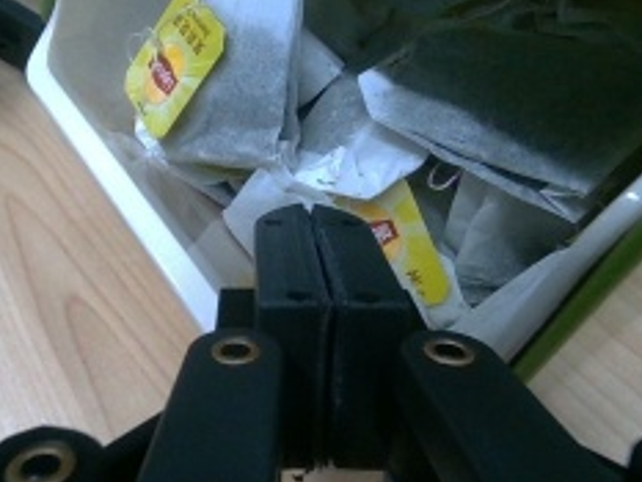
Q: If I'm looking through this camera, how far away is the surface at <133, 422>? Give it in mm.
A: 155 millimetres.
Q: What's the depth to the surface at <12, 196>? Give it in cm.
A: It's roughly 19.5 centimetres from the lens.
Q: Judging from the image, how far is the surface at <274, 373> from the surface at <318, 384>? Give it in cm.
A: Looks like 1.4 centimetres.
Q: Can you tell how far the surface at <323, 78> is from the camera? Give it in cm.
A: It's roughly 14.9 centimetres from the lens.
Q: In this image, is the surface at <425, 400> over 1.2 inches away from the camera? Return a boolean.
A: True
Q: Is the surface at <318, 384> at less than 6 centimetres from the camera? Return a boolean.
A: False
